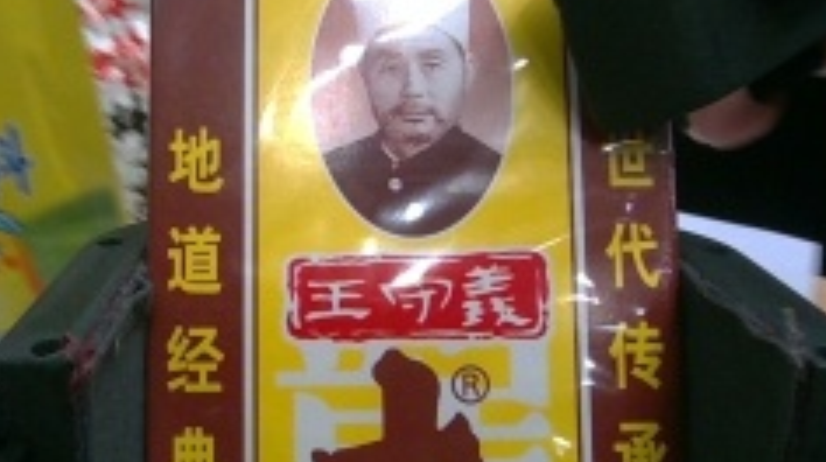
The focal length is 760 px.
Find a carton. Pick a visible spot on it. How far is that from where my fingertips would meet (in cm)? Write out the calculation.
Where the fingertips would meet: at (397, 303), depth ≈ 11.4 cm
Carton: at (414, 292), depth ≈ 7.7 cm
Forward = object depth − fingertip depth = 7.7 − 11.4 = -3.7 cm
Right of the fingertips ≈ -0.1 cm
Down from the fingertips ≈ -0.3 cm
Distance = √(forward² + right² + down²) = √((-3.7)² + (-0.1)² + (-0.3)²) = 3.7 cm
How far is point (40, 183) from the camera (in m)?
0.218
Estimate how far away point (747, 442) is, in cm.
6.8
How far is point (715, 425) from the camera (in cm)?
7.2
